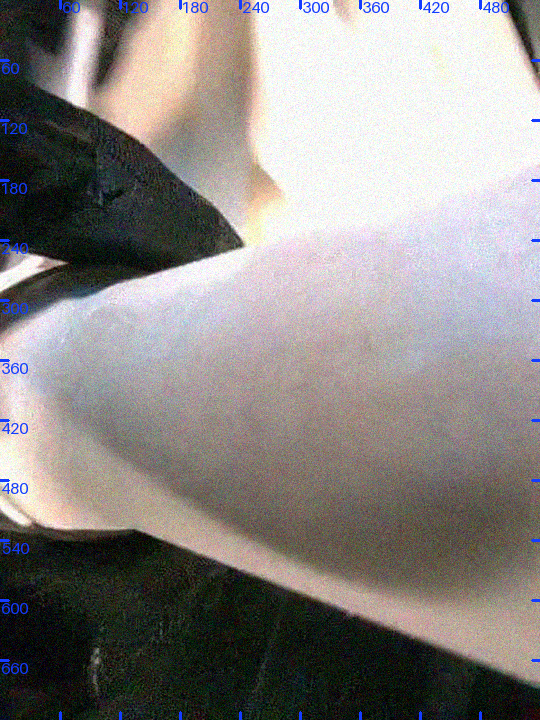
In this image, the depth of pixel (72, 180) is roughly 0.06 metres.
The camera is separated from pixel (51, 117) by 0.06 metres.
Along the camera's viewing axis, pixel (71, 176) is 0.06 metres out.
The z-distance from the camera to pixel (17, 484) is 0.08 metres.
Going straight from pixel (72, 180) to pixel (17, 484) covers 0.05 metres.
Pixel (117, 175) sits 0.06 metres from the camera.
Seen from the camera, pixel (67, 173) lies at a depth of 0.06 metres.
